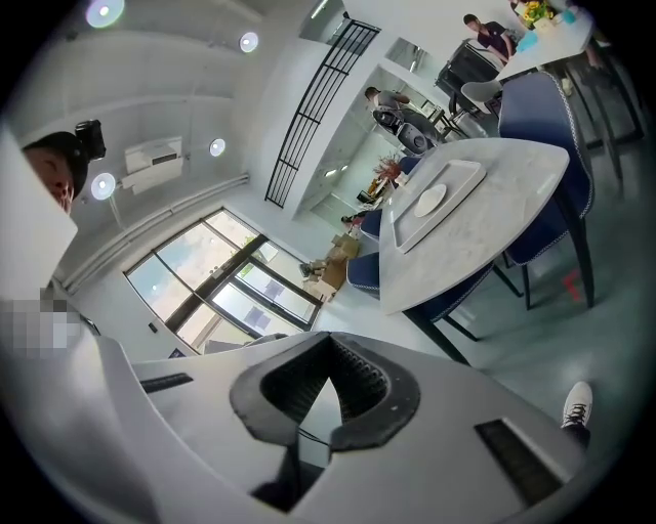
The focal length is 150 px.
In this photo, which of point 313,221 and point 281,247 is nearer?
point 281,247

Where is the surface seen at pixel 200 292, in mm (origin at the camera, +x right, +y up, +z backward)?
(-3163, -838, -3056)

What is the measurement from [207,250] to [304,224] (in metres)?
3.33

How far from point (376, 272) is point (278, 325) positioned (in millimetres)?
3616

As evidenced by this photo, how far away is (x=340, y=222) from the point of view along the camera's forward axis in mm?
6401

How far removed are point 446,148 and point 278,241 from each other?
479.3 cm

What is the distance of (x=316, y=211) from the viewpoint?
6.17 metres

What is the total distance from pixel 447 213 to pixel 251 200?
6043 mm

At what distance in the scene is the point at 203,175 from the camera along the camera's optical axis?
380.2 cm

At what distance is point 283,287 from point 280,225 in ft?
7.20

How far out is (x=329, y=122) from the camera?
3.32m

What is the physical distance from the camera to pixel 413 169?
3.476 feet

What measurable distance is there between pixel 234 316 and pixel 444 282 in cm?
407.0

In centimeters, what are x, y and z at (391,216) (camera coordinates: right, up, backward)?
(37.3, 25.8, -91.3)

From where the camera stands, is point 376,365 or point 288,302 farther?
point 288,302

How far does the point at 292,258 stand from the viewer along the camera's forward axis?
4.86m

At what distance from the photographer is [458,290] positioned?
534mm

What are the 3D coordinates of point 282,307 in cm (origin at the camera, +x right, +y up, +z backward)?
(-126.3, -129.8, -381.8)

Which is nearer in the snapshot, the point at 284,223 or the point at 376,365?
the point at 376,365

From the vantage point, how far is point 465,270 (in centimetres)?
25.4

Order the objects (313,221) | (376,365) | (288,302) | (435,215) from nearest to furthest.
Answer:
1. (376,365)
2. (435,215)
3. (288,302)
4. (313,221)

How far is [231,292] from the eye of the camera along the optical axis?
3434 mm

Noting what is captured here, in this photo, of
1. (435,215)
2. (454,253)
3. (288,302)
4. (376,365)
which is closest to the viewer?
(376,365)
